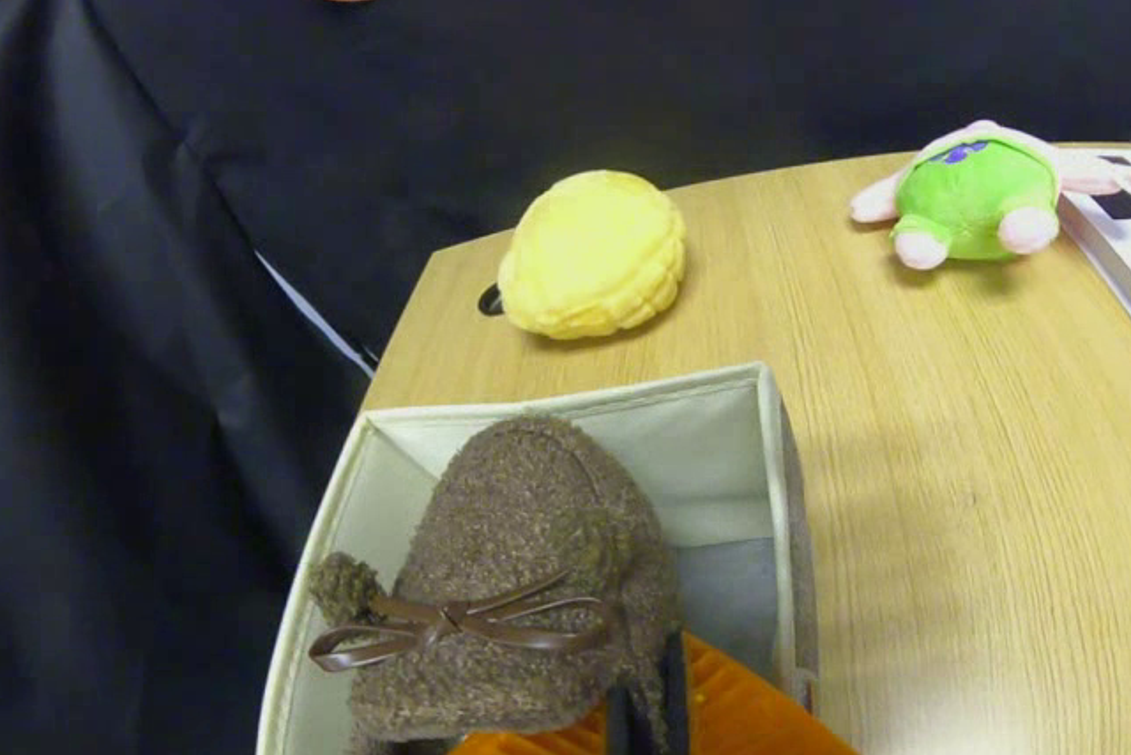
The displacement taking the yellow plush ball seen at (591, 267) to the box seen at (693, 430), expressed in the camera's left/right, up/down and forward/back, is 6.0 cm right, 12.5 cm down and 19.1 cm back.
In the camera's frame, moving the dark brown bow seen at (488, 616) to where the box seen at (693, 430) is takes 5.4 cm right, 4.5 cm up and 9.8 cm forward.
